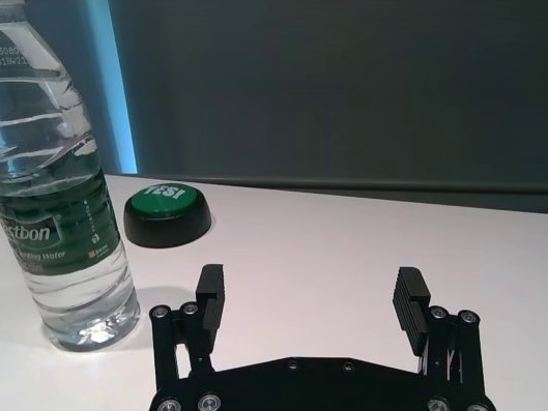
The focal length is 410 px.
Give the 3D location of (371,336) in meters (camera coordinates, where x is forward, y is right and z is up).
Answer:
(0.279, 0.068, -0.092)

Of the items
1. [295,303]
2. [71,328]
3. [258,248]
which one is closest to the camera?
[71,328]

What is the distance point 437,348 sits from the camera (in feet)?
0.42

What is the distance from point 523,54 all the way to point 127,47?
2.258 ft

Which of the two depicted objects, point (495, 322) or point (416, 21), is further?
point (416, 21)

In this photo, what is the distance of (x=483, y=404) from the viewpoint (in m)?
0.10

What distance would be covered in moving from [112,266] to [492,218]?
1.209 ft

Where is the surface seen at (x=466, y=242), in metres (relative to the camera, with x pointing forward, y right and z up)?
(0.381, 0.183, -0.035)

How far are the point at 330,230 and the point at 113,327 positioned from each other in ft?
0.72

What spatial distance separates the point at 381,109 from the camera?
726 mm

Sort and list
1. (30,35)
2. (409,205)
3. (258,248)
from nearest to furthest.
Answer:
(30,35), (258,248), (409,205)

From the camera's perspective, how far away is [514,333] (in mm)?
277

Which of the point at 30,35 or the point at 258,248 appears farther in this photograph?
the point at 258,248

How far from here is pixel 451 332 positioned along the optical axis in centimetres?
13.2

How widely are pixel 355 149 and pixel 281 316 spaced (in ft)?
1.73

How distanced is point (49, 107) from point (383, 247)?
0.29 m

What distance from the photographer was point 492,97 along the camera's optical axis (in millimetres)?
682

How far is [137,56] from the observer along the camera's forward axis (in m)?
0.79

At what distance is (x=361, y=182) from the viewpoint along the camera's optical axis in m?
0.80

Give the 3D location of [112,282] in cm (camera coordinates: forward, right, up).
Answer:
(26.9, -10.7, -5.1)

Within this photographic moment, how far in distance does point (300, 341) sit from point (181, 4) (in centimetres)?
64.6

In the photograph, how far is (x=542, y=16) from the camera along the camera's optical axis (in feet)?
2.04

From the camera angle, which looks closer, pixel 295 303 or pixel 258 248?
pixel 295 303
